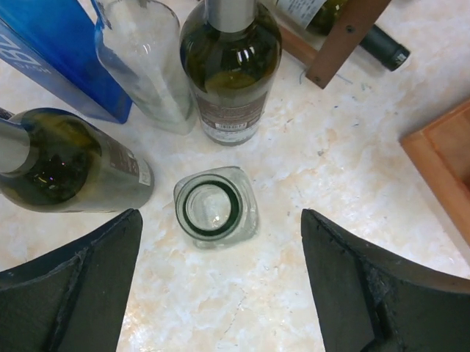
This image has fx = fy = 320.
Teleop check — nudging the hand 50 mm forward, would it still be short of the wine bottle located at (231, 40)?

yep

Could you tell me how far to the left or right the wooden tray located at (467, 150) is from the fingers? [mm]

Relative to the jaws, the side-to-side position of the wooden tray located at (467, 150) is 305 mm right.

Compute the lateral displacement of the wine bottle located at (231, 40) from the center of the fingertips. [mm]

The side-to-side move that centers the gripper on the wine bottle located at (231, 40) is 7 mm right.

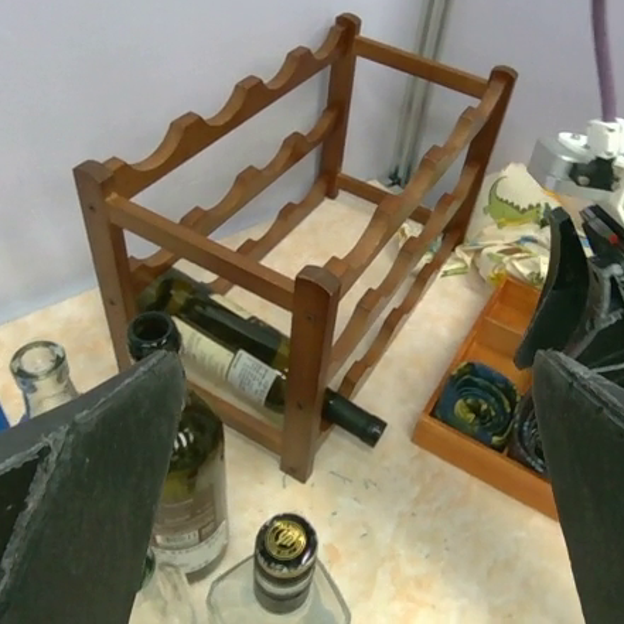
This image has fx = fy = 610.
Teleop check — nudging the hand 100 mm forward, would it still be short of the wine rack located at (109, 180)?

yep

Could you tell me how far to the left or right the wine rack located at (109, 180) is from the fingers? [mm]

Relative to the jaws, the side-to-side position of the wine rack located at (109, 180) is 190 mm left.

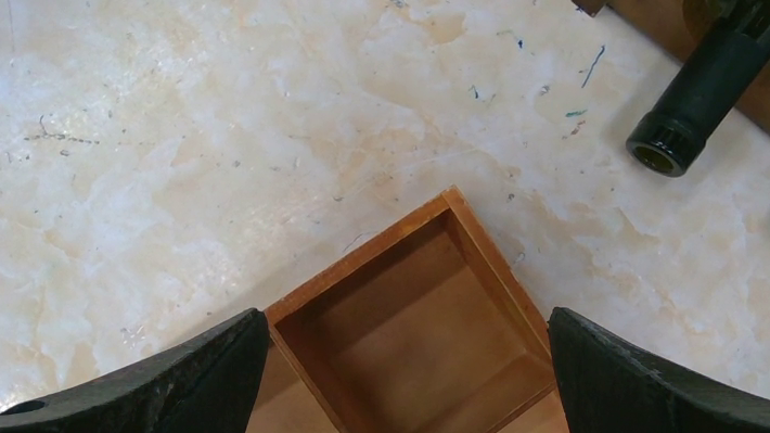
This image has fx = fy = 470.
Teleop check — nudging the hand 200 mm forward, would it still be short of the bottle located at (764, 18)?

nope

Could you tell me how far to the left or right the bottle located at (764, 18) is from the fingers? [mm]

Relative to the jaws, the side-to-side position of the bottle located at (764, 18) is 148 mm right.

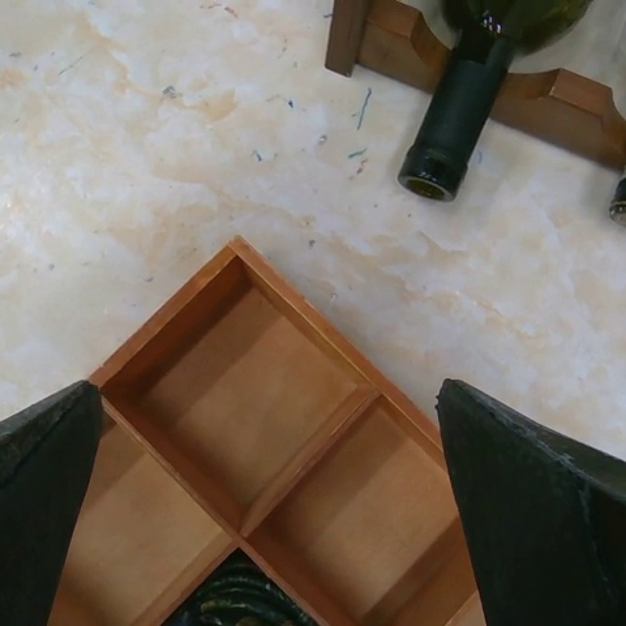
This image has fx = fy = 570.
Teleop check — nudging the hand 70 mm forward, would it still be short of the bottle located at (509, 26)?

yep

Could you tell me how far to the left or right the bottle located at (509, 26) is from the fingers? [mm]

Relative to the jaws, the side-to-side position of the bottle located at (509, 26) is 106 mm right.

